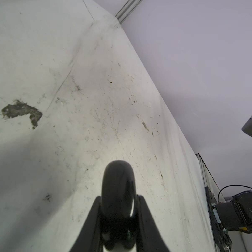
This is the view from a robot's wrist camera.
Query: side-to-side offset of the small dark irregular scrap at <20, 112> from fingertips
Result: 3.5 in to the left, approximately.
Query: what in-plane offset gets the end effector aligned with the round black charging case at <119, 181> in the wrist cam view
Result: The move is 0.0 in to the left and 1.0 in up.
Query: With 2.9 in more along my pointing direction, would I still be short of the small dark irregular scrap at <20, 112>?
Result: No
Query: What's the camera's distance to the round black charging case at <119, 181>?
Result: 3.1 in.
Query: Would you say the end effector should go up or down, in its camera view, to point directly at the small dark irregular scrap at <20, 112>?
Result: Head up to aim at the small dark irregular scrap at <20, 112>.
